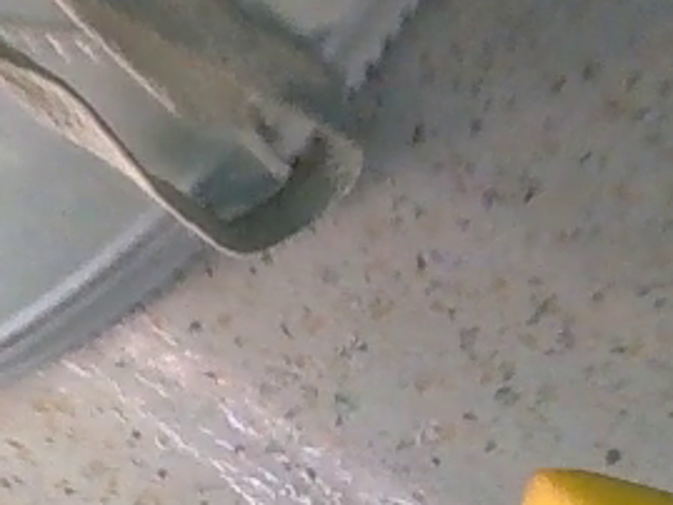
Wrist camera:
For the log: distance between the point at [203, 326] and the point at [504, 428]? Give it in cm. 5.3 cm
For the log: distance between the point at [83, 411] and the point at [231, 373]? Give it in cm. 3.1 cm
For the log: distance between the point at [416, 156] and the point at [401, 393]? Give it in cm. 4.0 cm
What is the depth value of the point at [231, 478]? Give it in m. 0.181 m
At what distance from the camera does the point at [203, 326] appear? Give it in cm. 17.6 cm
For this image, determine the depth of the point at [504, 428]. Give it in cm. 16.8 cm
